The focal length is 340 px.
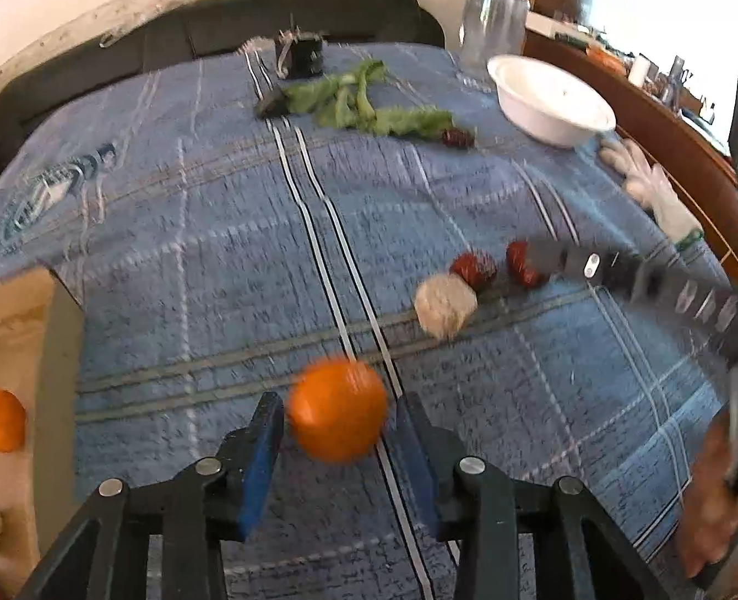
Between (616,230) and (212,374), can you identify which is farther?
(616,230)

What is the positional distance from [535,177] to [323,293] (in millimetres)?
172

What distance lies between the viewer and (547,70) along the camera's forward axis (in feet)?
0.988

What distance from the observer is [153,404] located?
0.118 meters

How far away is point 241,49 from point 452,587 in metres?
1.123

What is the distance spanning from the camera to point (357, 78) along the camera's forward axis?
317 millimetres

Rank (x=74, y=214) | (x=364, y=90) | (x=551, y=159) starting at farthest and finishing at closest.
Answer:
1. (x=364, y=90)
2. (x=551, y=159)
3. (x=74, y=214)

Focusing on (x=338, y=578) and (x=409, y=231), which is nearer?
(x=338, y=578)

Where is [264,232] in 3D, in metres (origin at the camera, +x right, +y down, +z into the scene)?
(-0.056, -0.037, 0.175)

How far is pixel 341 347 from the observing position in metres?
0.144

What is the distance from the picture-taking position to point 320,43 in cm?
31.4

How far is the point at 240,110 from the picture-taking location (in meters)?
0.274

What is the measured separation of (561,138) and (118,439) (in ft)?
1.342

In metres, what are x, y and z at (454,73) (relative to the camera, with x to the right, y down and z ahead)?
(0.126, -0.316, 0.386)

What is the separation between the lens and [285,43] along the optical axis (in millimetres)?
297

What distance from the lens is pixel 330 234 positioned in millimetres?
178

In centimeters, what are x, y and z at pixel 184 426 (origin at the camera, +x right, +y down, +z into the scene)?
(-7.4, 5.1, 11.5)

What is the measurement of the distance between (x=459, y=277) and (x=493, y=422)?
0.068m

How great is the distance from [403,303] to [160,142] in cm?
25.6

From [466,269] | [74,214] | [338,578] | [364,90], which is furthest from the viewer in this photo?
[364,90]

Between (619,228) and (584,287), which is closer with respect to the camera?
(584,287)

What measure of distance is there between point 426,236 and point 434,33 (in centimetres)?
125.5

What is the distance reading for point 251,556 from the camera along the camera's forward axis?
9.0 centimetres
